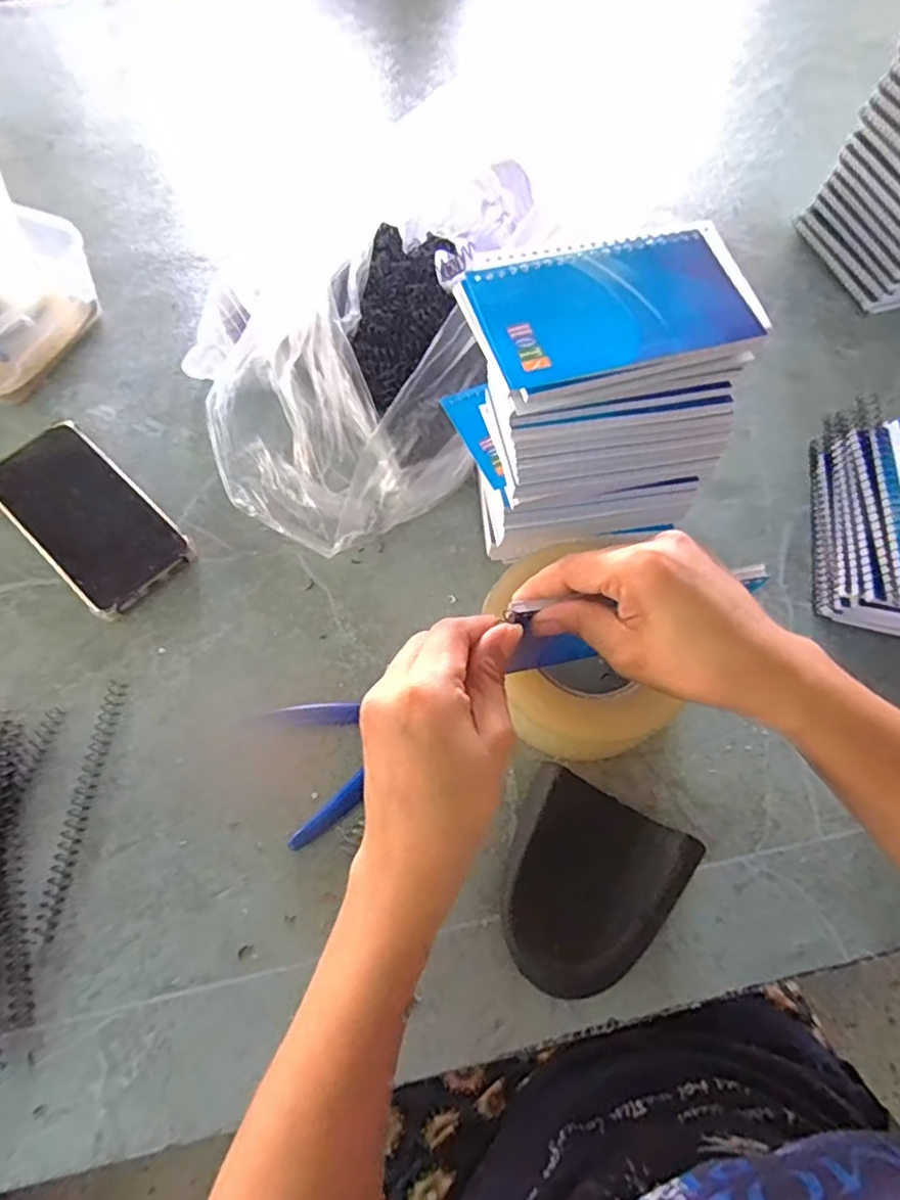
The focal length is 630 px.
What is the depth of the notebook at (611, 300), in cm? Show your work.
Edge pixels: (476, 339), (745, 277)
Physical size ≈ 13.8 cm
Size in the image = sqrt((745 - 476)^2 + (339 - 277)^2) = 276 px
Depth = focal length * physical size / size in the image = 630 * 13.8 / 276 = 31.5 cm
